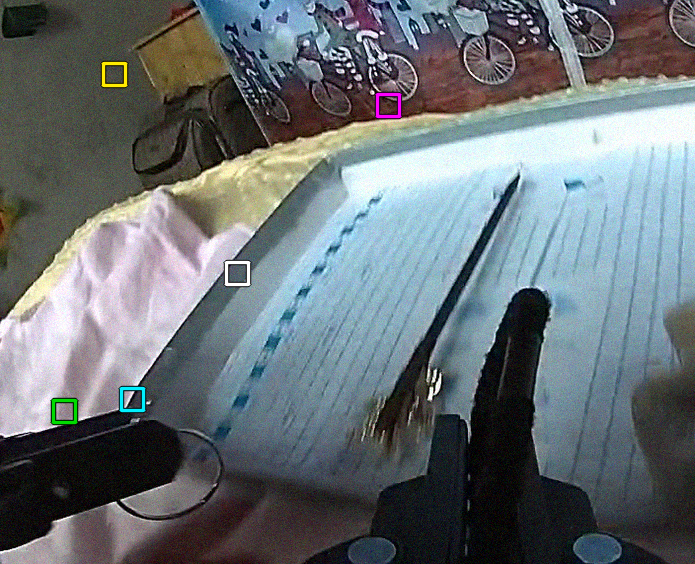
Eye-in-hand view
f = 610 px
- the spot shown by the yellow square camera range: 2281 mm.
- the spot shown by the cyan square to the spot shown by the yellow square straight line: 2346 mm.
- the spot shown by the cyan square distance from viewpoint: 300 mm.
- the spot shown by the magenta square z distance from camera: 1137 mm.
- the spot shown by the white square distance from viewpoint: 371 mm.
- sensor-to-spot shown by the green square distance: 357 mm.
